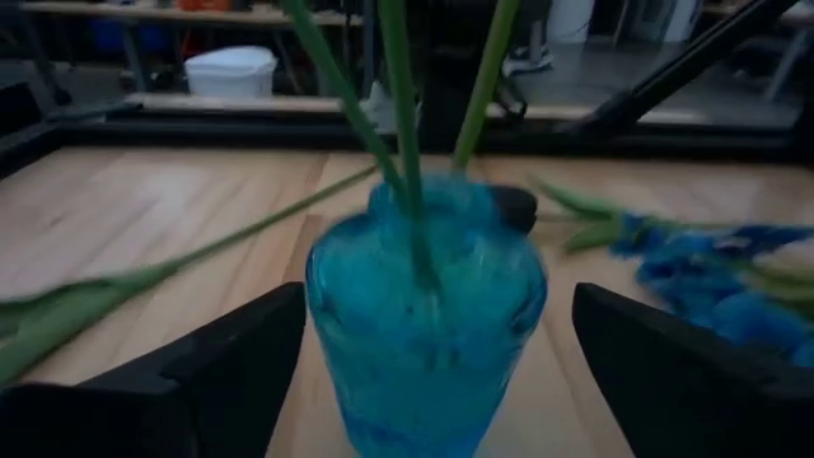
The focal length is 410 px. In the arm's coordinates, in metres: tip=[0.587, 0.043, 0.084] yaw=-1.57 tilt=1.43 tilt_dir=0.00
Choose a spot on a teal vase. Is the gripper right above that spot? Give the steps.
Teal vase: pixel (422, 344)
Where the gripper would land: (447, 304)
Error right in the picture ≈ -0.007 m
Error up in the picture ≈ -0.019 m
Picture right, in the arm's axes = (cos(yaw), sin(yaw)) = (cos(-1.57), sin(-1.57)) = (0.001, -1.000)
Picture up, in the arm's axes = (-sin(yaw), cos(yaw)) = (1.000, 0.001)
Move = error right × picture right + error up × picture up = -0.007 × (0.001, -1.000) + (-0.019) × (1.000, 0.001) = (-0.019, 0.007) m
Goal = tip + move = (0.587, 0.043) + (-0.019, 0.007) = (0.568, 0.050) m
Distance to move = √((-0.019)² + 0.007²) = 0.02025 m
Lined up (within 0.02 m)? 0.02025 ≥ 0.02, so no
